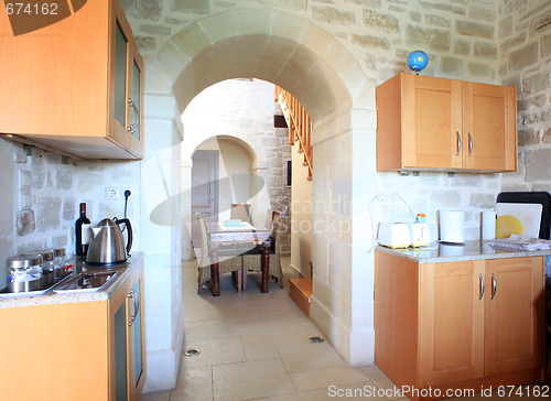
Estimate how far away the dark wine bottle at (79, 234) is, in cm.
200.0
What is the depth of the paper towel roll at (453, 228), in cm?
256.4
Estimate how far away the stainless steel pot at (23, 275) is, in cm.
125.0
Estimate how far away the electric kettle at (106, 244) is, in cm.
173.4
